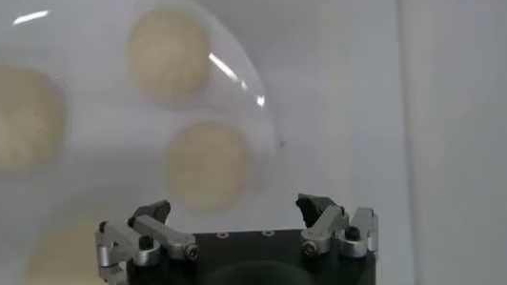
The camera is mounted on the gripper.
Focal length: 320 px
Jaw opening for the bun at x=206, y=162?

Approx. 8.7 cm.

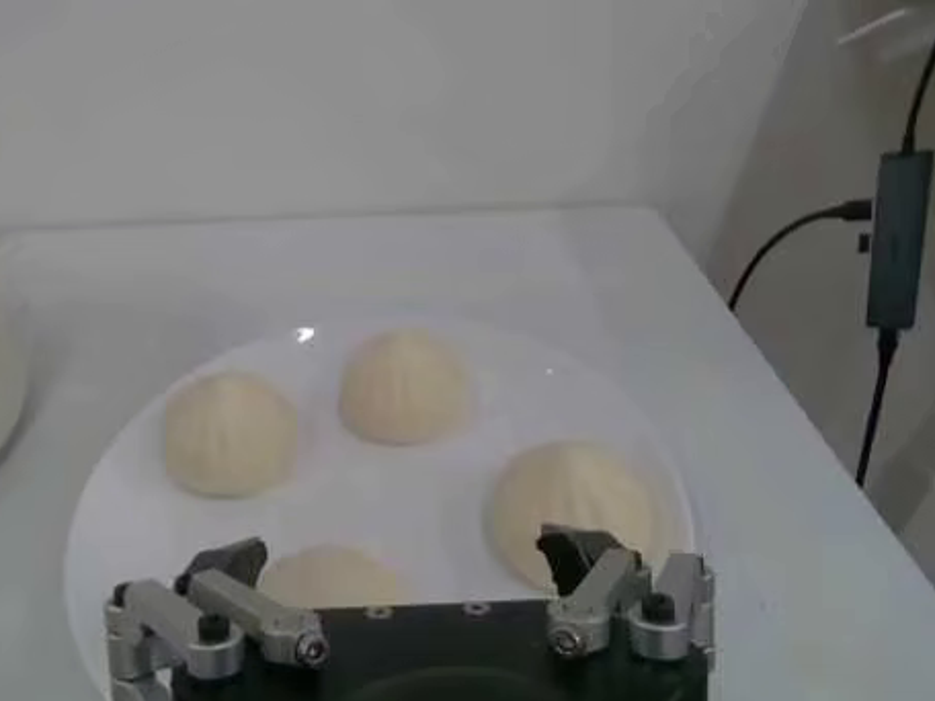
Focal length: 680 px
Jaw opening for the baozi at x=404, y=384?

Approx. 8.5 cm.

